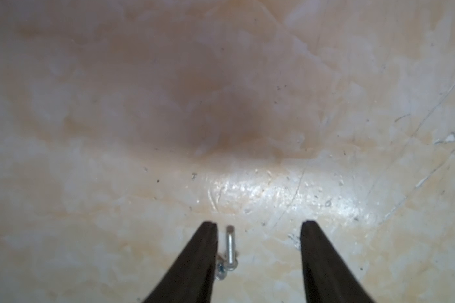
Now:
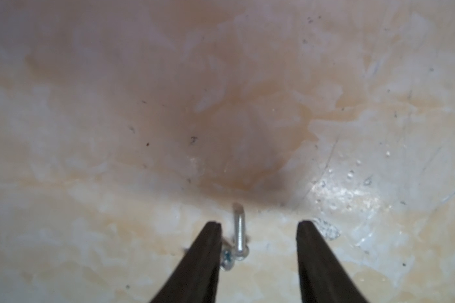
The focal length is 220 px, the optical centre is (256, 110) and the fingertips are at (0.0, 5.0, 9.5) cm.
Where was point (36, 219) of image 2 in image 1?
[64, 245]
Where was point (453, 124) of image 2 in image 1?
[387, 159]
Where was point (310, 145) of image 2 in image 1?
[283, 178]
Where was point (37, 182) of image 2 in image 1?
[66, 214]
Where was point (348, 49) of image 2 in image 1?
[307, 107]
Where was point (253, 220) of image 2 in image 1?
[241, 238]
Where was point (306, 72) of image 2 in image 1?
[277, 124]
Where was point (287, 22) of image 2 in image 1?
[262, 90]
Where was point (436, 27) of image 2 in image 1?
[368, 91]
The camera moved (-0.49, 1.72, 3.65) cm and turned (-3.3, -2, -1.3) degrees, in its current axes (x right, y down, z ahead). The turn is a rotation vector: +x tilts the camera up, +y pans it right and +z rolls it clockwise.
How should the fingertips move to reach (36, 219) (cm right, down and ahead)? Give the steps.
In image 1: (64, 245)
Lens distortion: small
With the camera's turn undone = (64, 245) rotated by (3.3, 2, 1.3) degrees = (80, 221)
Disparity in x = 80 - 36 = 44 px
Pixels from centre = 80 - 256 = -176 px
Depth = (focal length × move right - pixels from centre × move ahead) / disparity = (220 × (-0.49) - (-176) × 3.65) / 44 = (-107.8 - (-642.4)) / 44 = 534.6 / 44 = 12.2 cm
Right of the camera ≈ -12.2 cm
Down from the camera ≈ 5.7 cm
From the fingertips = (right, down, depth) - fingertips = (-12.2, 5.7, 12.2) - (0.0, 5.0, 9.5) = (-12.2, 0.7, 2.7) cm
Between the fingers? no
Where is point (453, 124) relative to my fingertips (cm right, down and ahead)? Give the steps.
In image 1: (387, 159)
Lens distortion: small
With the camera's turn undone = (387, 159) rotated by (3.3, 2, 1.3) degrees = (395, 150)
Disparity in x = 395 - 453 = -58 px
Pixels from centre = 395 - 256 = 139 px
Depth = (focal length × move right - pixels from centre × move ahead) / disparity = (220 × (-0.49) - 139 × 3.65) / (-58) = (-107.8 - 507.35) / (-58) = -615.15 / (-58) = 10.6 cm
Right of the camera = (x - centre x) × depth / focal length = (453 - 256) × 10.6 / 220 = 9.5 cm
Down from the camera = (y - centre y) × depth / focal length = (124 - 110) × 10.6 / 220 = 0.7 cm
From the fingertips = (right, down, depth) - fingertips = (9.5, 0.7, 10.6) - (0.0, 5.0, 9.5) = (9.5, -4.3, 1.1) cm
Between the fingers? no
